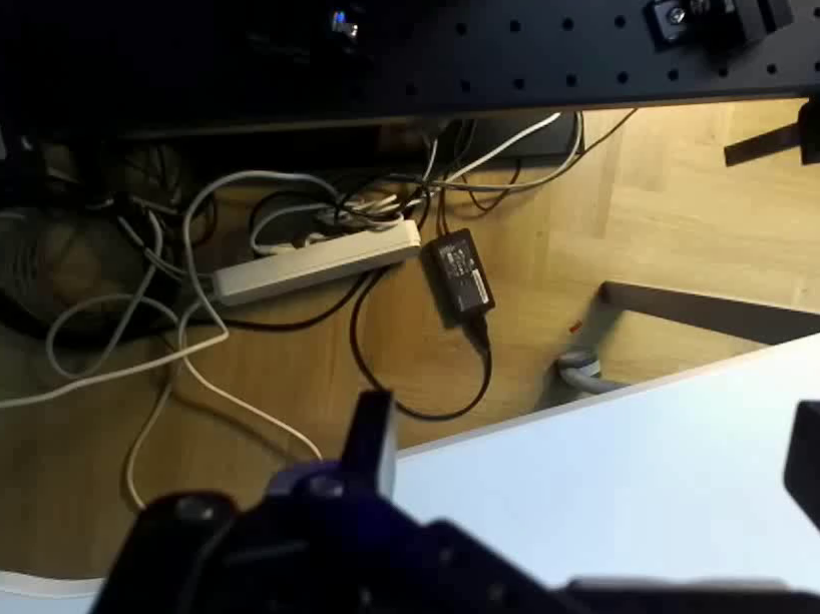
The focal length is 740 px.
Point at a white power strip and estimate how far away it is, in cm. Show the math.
Pixel: (362, 251)
Opposite edges: (212, 292), (419, 235)
Size in the image = √((419 − 212)² + (292 − 235)²) = 215 px
Actual size ≈ 31.6 cm
Depth = focal length × actual size ÷ size in the image = 740 × 31.6 ÷ 215 = 108.8 cm
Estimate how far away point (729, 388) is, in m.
0.51
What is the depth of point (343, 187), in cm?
113.1
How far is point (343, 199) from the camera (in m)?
1.12
